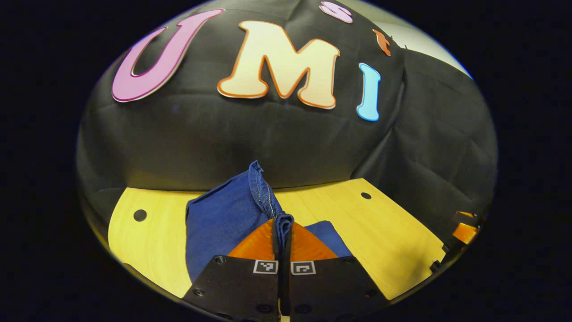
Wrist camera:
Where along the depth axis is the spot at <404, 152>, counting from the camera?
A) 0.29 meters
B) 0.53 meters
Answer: B) 0.53 meters
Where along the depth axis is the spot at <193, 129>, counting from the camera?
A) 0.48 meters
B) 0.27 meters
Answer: B) 0.27 meters
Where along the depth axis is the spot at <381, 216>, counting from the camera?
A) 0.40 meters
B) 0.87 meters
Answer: A) 0.40 meters
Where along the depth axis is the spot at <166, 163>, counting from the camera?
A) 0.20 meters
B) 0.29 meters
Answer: B) 0.29 meters
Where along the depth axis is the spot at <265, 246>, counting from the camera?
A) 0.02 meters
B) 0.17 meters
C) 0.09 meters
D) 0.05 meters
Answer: C) 0.09 meters
